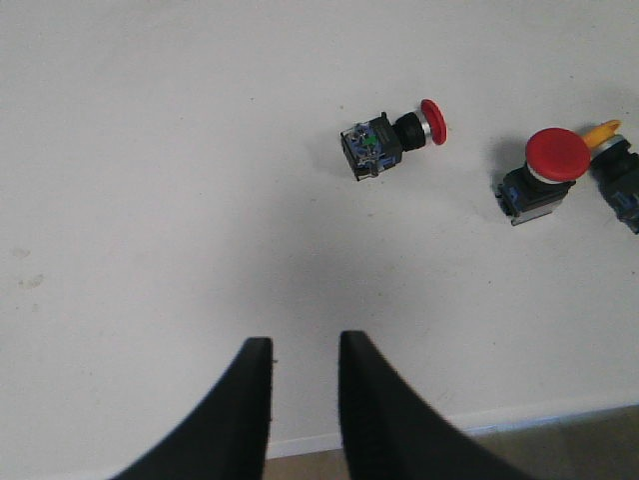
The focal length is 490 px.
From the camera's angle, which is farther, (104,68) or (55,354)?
(104,68)

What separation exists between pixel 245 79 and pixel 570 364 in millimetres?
331

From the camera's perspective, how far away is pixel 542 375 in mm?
320

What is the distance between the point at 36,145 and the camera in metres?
0.413

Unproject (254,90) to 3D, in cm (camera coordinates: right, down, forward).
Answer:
(-5.7, -11.0, 42.2)

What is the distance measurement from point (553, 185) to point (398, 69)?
17.3 cm

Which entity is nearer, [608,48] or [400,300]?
[400,300]

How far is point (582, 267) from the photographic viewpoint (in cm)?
34.6

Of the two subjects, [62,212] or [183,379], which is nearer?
[183,379]

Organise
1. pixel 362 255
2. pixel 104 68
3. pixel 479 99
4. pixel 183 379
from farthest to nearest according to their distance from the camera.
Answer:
pixel 104 68 > pixel 479 99 > pixel 362 255 > pixel 183 379

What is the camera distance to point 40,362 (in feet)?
1.123

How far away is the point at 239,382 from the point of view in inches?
3.33

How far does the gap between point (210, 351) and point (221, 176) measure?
0.445 feet

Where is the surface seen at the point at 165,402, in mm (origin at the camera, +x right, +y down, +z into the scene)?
(-103, 122, 328)

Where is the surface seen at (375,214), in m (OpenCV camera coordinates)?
(0.042, -0.003, 0.372)

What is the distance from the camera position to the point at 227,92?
16.62 inches

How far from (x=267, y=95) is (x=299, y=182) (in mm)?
88

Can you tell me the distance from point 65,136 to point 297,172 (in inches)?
7.87

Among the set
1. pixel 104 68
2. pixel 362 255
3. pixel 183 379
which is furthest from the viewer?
pixel 104 68

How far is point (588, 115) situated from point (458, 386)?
23.8 centimetres

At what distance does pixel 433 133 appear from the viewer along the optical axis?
36.9 centimetres

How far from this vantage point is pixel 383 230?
14.43 inches

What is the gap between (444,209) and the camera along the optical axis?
37.0 centimetres
